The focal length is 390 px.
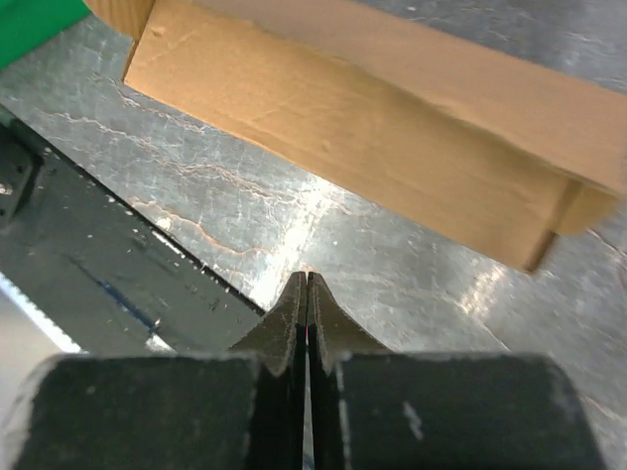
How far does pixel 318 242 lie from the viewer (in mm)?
237

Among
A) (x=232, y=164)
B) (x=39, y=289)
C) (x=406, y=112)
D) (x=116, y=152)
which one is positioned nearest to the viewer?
(x=406, y=112)

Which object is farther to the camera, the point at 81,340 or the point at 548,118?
the point at 81,340

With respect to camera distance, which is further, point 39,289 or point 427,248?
point 39,289

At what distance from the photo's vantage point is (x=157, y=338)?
0.273 metres

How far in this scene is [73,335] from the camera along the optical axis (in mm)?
296

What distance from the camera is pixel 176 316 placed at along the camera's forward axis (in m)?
0.269

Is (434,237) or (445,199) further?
(434,237)

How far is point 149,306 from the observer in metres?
0.275

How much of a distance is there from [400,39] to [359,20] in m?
0.017

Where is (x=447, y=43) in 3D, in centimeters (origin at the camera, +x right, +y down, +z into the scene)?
(4.1, -5.9, 11.9)

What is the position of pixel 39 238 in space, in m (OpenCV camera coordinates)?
(-0.219, 0.003, 0.306)

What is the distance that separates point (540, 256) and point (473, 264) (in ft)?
0.293

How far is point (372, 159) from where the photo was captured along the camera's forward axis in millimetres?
137

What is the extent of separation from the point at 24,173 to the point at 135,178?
0.101m

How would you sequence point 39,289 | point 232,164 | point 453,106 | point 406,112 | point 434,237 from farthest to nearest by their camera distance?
point 39,289, point 232,164, point 434,237, point 406,112, point 453,106

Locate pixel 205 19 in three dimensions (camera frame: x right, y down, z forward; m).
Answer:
(-0.042, -0.084, 0.150)

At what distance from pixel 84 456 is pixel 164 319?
0.262m

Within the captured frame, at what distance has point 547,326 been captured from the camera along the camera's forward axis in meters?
0.199

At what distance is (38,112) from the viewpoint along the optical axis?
0.307 meters

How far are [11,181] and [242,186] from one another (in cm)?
20.2

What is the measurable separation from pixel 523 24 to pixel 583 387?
0.188m

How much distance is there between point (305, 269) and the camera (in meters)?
0.240
